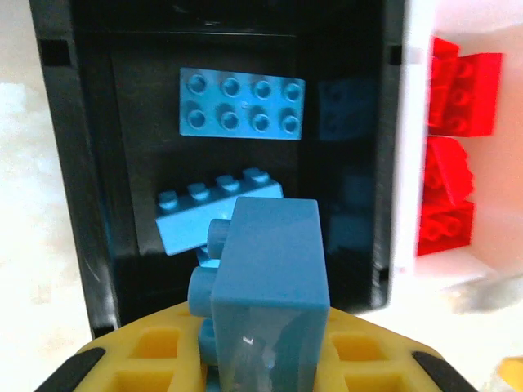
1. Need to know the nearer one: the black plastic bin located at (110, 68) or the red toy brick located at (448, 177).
the black plastic bin
